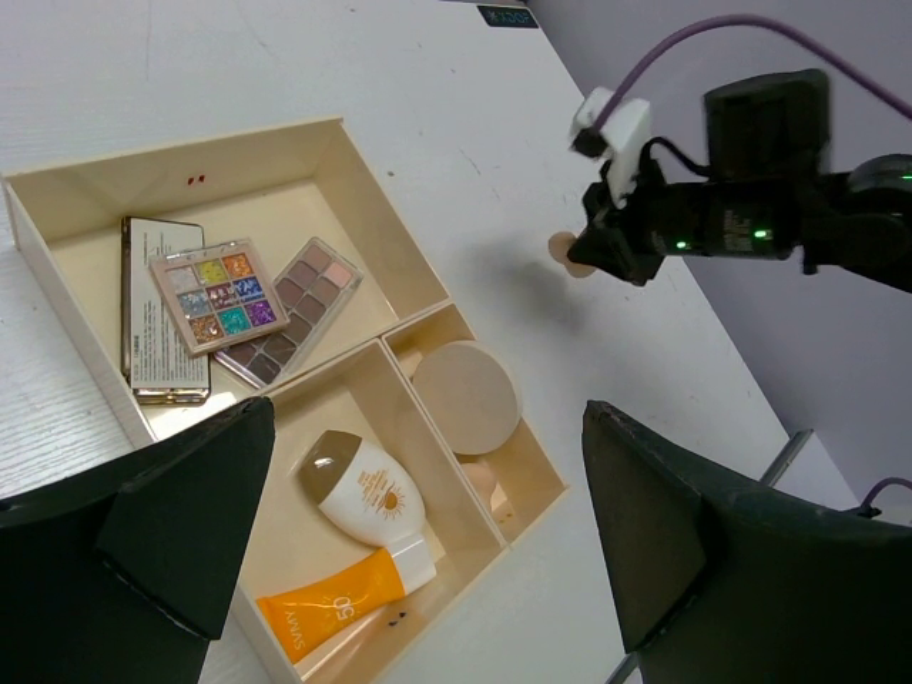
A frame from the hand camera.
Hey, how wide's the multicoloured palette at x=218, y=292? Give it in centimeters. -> Roughly 7.1 cm.
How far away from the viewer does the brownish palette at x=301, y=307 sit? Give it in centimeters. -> Looks like 42.2 cm.
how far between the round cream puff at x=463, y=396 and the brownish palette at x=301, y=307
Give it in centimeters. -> Best guess: 14.0 cm.
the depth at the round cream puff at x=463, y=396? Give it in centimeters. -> About 41.9 cm from the camera.
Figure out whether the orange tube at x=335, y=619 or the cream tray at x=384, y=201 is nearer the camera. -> The orange tube, it seems.
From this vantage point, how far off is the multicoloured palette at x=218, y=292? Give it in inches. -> I'd estimate 15.0 in.
